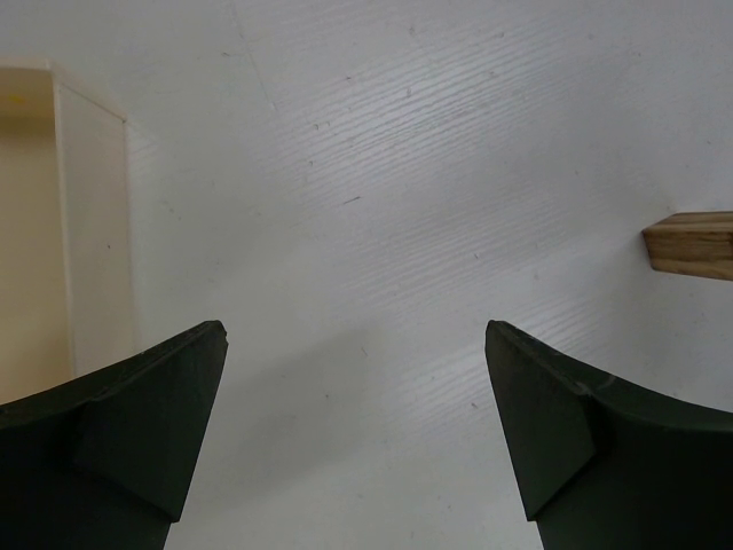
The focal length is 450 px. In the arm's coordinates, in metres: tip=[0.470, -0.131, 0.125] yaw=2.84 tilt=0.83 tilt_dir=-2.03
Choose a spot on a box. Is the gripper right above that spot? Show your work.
Box: at (80, 281)
Going straight down, the gripper lands at: (327, 295)
Error right in the image ≈ -0.103 m
Error up in the image ≈ 0.014 m
Image right, in the arm's axes = (cos(yaw), sin(yaw)) = (cos(2.84), sin(2.84)) = (-0.955, 0.297)
Image up, in the arm's axes = (-sin(yaw), cos(yaw)) = (-0.297, -0.955)
Move = error right * image right + error up * image up = -0.103 * (-0.955, 0.297) + 0.014 * (-0.297, -0.955) = (0.094, -0.044) m
Goal = tip + move = (0.470, -0.131) + (0.094, -0.044) = (0.564, -0.175) m
Length of the move = sqrt(0.094^2 + (-0.044)^2) = 0.104 m
Lined up (within 0.02 m)? 0.104 >= 0.02, so no
